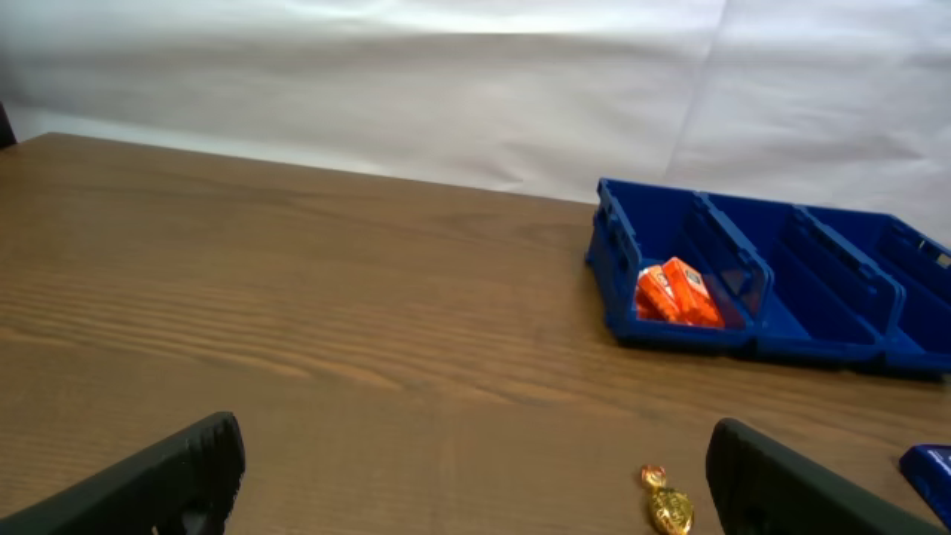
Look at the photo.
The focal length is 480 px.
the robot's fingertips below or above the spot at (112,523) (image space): above
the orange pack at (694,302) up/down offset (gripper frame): down: 11.7 cm
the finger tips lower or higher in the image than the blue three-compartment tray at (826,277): lower
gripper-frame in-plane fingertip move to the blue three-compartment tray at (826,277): right: 29.1 cm, down: 11.6 cm
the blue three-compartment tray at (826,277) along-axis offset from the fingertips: 31.2 cm
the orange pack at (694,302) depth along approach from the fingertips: 26.4 cm
